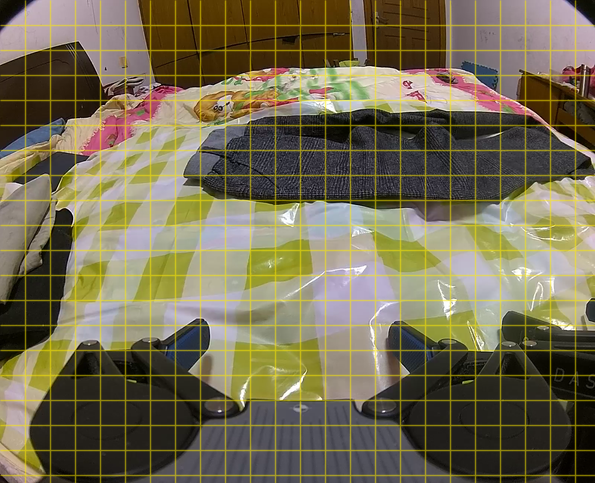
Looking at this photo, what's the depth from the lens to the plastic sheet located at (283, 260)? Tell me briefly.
I'd estimate 9.2 in.

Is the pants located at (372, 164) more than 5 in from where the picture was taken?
yes

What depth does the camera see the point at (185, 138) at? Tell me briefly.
Somewhere near 18.2 in.

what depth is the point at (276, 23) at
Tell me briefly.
It's roughly 59.5 in from the lens.

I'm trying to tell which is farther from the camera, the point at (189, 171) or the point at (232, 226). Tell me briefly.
The point at (189, 171) is farther.

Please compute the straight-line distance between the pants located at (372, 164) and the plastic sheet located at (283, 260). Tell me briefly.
Around 7.0 in, point to point.

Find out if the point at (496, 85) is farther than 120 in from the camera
no

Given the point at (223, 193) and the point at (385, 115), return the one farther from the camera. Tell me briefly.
The point at (385, 115) is more distant.

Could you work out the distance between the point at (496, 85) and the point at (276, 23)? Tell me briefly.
approx 71.4 in

